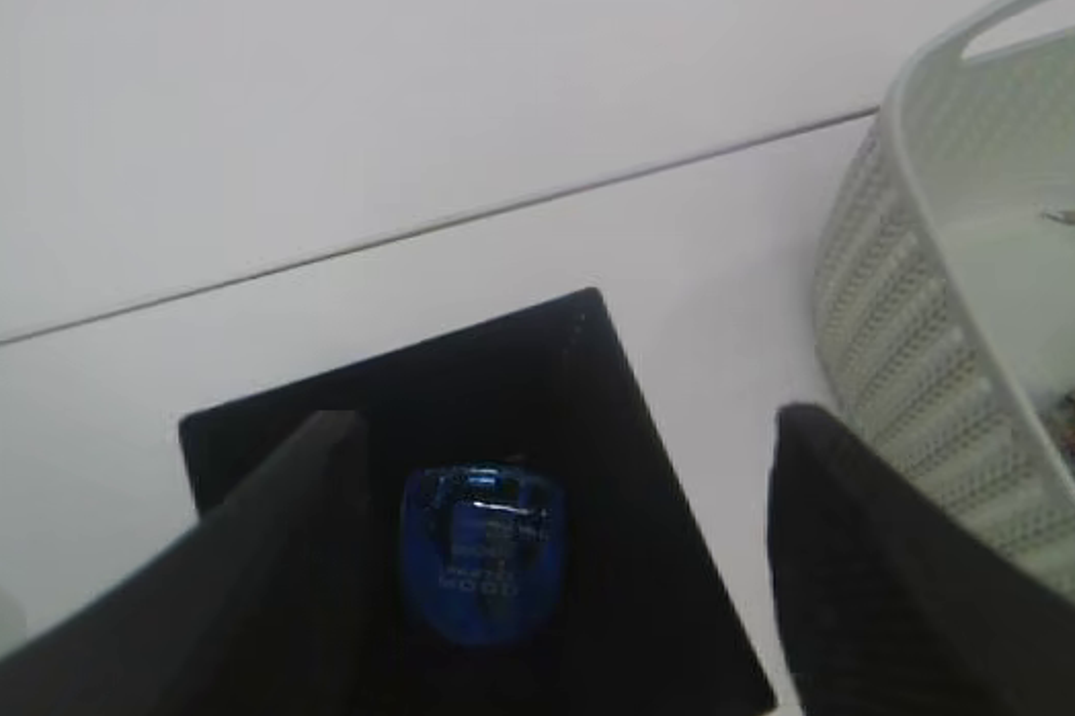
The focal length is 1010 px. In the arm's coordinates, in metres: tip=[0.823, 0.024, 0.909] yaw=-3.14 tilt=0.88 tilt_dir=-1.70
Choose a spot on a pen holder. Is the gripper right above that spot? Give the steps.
Pen holder: at (657, 575)
Going straight down, the gripper lands at: (469, 627)
Offset right in the picture ≈ 0.021 m
Offset up in the picture ≈ -0.003 m
Picture right, in the arm's axes = (cos(yaw), sin(yaw)) = (cos(-3.14), sin(-3.14)) = (-1.000, -0.002)
Picture up, in the arm's axes = (-sin(yaw), cos(yaw)) = (0.002, -1.000)
Move = offset right · picture right + offset up · picture up = 0.021 · (-1.000, -0.002) + (-0.003) · (0.002, -1.000) = (-0.021, 0.003) m
Goal = tip + move = (0.823, 0.024) + (-0.021, 0.003) = (0.802, 0.027) m
Length of the move = √((-0.021)² + 0.003²) = 0.021 m
Lined up (within 0.02 m)? 0.021 ≥ 0.02, so no
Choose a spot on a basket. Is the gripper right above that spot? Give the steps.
Basket: at (961, 288)
Going straight down, the gripper lands at: (469, 627)
Offset right in the picture ≈ 0.086 m
Offset up in the picture ≈ 0.055 m
Picture right, in the arm's axes = (cos(yaw), sin(yaw)) = (cos(-3.14), sin(-3.14)) = (-1.000, -0.002)
Picture up, in the arm's axes = (-sin(yaw), cos(yaw)) = (0.002, -1.000)
Move = offset right · picture right + offset up · picture up = 0.086 · (-1.000, -0.002) + 0.055 · (0.002, -1.000) = (-0.086, -0.055) m
Goal = tip + move = (0.823, 0.024) + (-0.086, -0.055) = (0.737, -0.031) m
Length of the move = √((-0.086)² + (-0.055)²) = 0.102 m
Lined up (within 0.02 m)? 0.102 ≥ 0.02, so no
